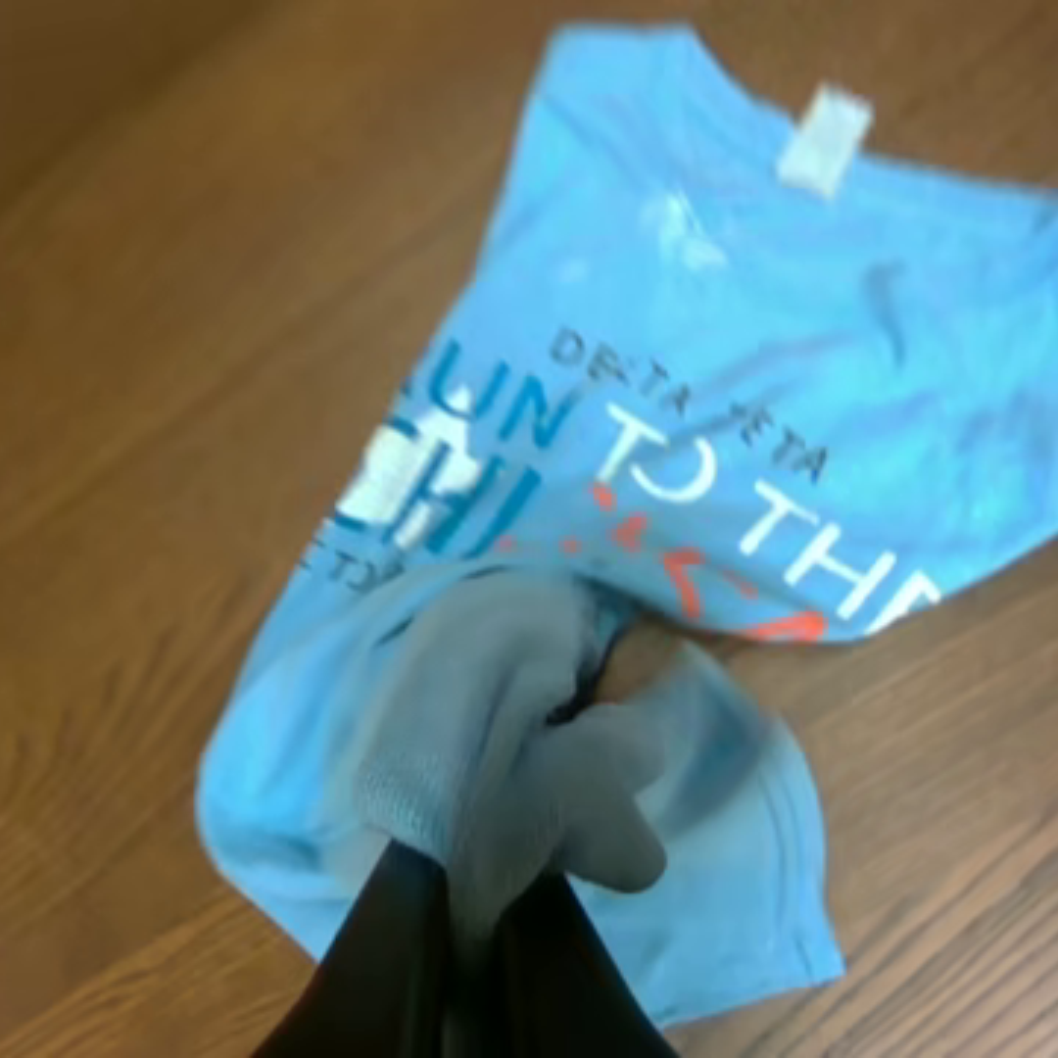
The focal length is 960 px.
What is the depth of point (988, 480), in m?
0.40
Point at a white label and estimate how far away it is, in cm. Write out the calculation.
Position in the image: (824, 142)
Edges: (802, 185), (848, 93)
Apparent span = √((848 − 802)² + (185 − 93)²) = 103 px
True span ≈ 4.8 cm
Depth = focal length × true span / apparent span = 960 × 4.8 / 103 = 44.7 cm
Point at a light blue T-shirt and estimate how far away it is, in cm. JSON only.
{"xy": [774, 398], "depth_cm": 42.8}
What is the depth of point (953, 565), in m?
0.38
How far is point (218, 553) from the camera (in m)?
0.47
